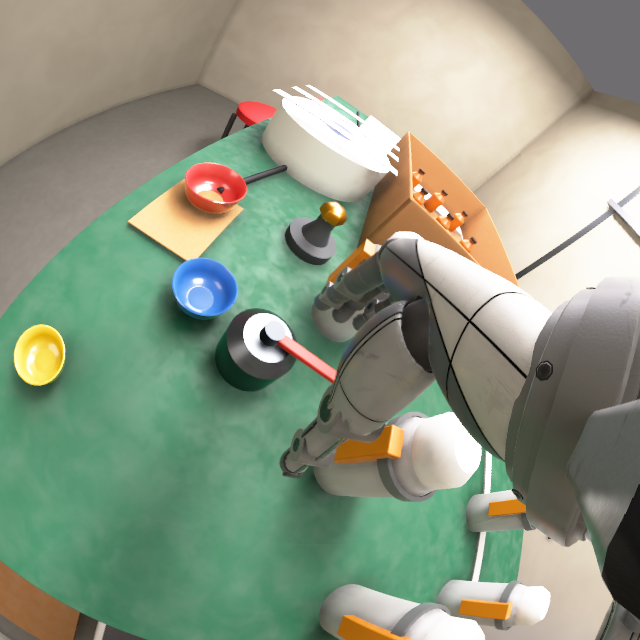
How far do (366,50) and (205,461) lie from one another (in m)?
2.912

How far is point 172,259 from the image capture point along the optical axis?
37.1 cm

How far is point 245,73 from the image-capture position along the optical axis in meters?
2.017

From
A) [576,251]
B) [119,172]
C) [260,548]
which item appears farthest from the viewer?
[119,172]

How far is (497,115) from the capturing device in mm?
1751

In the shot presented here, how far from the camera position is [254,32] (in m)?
1.658

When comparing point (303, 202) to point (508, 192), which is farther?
point (508, 192)

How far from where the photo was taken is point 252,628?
19.0 cm

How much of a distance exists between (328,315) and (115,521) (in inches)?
15.72

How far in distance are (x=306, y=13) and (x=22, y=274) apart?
2.859m

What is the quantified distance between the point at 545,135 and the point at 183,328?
3099 mm

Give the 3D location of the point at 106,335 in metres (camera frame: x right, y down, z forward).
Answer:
(-0.257, 0.019, 0.276)

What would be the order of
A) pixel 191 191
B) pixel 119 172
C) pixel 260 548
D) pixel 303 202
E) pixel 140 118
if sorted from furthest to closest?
1. pixel 140 118
2. pixel 119 172
3. pixel 303 202
4. pixel 191 191
5. pixel 260 548

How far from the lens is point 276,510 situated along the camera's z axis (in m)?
0.294

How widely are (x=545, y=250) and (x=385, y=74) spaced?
197.4cm

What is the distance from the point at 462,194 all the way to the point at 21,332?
4.881 feet

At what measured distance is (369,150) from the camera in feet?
1.923

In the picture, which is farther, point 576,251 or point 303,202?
point 576,251

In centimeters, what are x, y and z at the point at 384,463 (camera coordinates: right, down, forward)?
(6.1, 13.6, 24.3)

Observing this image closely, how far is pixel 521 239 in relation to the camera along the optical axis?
1536 millimetres

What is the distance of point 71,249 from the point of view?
0.282m

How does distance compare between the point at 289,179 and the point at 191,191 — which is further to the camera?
the point at 289,179

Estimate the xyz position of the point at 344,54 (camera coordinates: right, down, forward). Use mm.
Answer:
(217, -2346, 1741)
